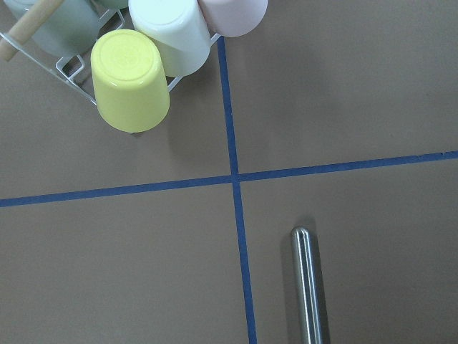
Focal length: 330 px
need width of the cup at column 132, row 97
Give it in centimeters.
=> 6.3 cm wide.
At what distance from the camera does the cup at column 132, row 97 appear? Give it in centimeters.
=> About 28.9 cm.
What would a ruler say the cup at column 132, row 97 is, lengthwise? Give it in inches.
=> 3.8 in.
